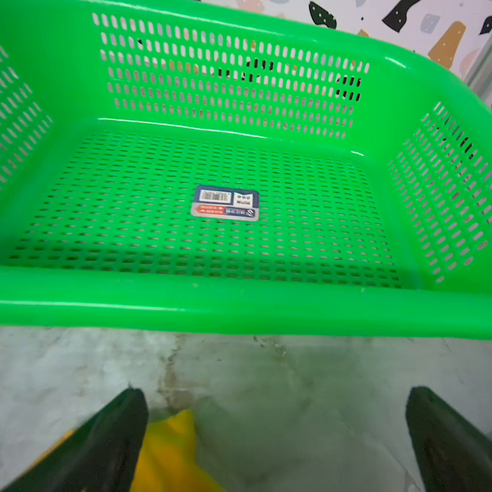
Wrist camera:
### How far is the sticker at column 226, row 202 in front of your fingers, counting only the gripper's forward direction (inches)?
Around 6.4 inches forward.

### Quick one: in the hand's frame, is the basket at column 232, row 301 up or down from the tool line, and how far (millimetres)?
The gripper should go 35 millimetres up.

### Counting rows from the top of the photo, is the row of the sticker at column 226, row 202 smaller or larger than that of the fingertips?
The row number is smaller for the sticker at column 226, row 202.

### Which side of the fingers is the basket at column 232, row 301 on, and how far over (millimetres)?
That's 15 millimetres to the left.

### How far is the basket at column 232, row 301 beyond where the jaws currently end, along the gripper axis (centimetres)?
Around 0.6 centimetres to go.

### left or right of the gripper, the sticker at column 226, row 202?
left

